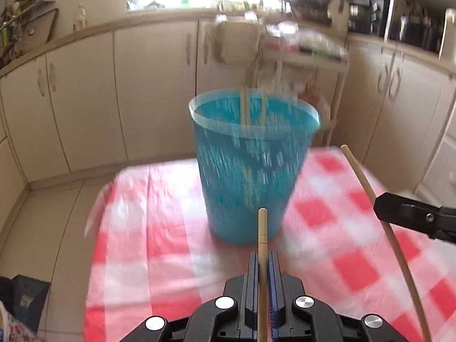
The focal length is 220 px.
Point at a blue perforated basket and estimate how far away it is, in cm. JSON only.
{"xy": [250, 176], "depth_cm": 19.6}
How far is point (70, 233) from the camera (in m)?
0.700
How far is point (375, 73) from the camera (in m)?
0.790
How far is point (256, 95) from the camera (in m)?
0.259
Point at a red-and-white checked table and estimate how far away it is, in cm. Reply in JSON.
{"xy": [352, 267], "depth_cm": 26.5}
